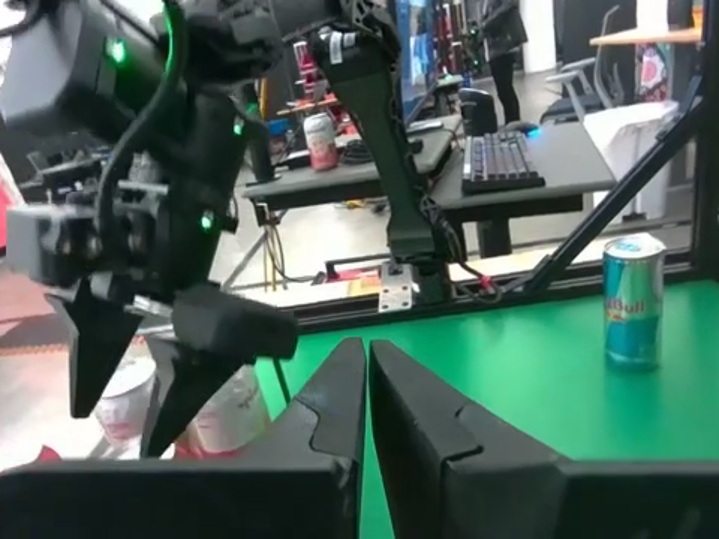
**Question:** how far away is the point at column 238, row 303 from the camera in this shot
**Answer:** 22.5 centimetres

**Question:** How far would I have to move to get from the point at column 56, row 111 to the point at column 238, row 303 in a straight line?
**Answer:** 11.6 centimetres

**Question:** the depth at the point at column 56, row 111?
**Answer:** 20.0 centimetres

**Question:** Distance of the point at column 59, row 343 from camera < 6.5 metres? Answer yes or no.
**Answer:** yes

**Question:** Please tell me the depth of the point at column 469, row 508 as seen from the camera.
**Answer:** 5.2 centimetres

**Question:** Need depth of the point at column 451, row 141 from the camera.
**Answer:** 120.0 centimetres

